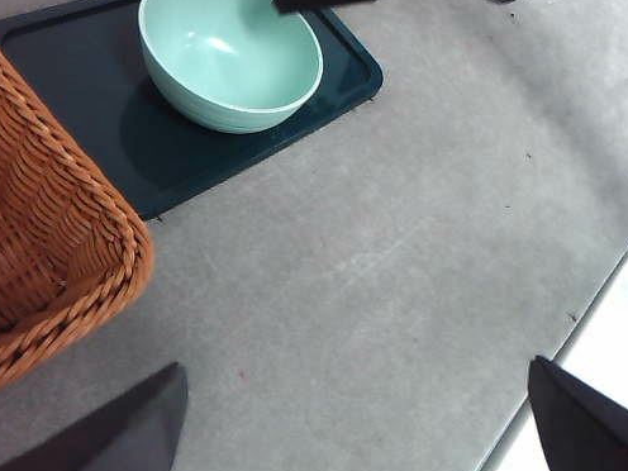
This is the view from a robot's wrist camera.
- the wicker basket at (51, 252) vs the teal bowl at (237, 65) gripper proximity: the wicker basket
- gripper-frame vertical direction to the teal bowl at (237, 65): up
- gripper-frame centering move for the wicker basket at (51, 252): left by 16.9 cm, then down by 4.7 cm
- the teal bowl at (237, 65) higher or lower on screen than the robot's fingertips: higher
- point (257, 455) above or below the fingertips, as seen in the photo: below
